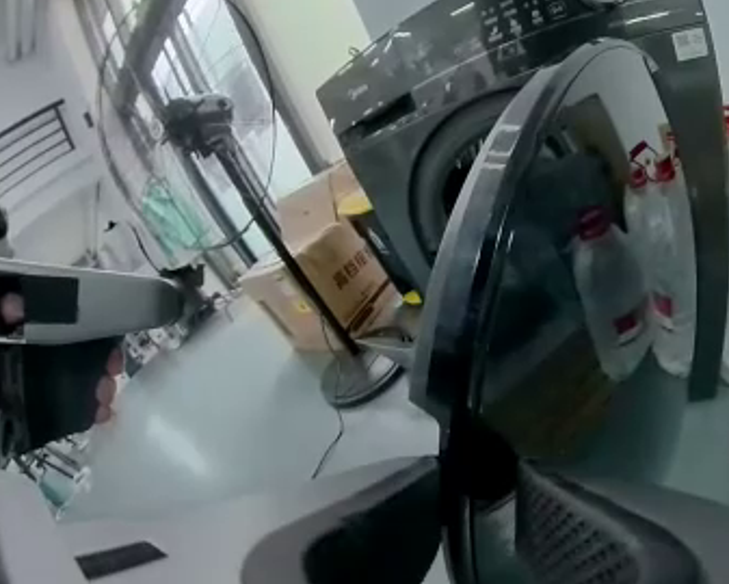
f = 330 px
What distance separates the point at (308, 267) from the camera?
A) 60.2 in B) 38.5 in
A)
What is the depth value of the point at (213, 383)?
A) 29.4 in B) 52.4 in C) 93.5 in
C)
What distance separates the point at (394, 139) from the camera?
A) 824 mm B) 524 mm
B)
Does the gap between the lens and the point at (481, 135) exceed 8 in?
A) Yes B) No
A)
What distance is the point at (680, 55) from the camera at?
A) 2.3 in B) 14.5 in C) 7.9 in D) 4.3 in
C)
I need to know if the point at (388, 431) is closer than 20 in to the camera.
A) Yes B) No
B)
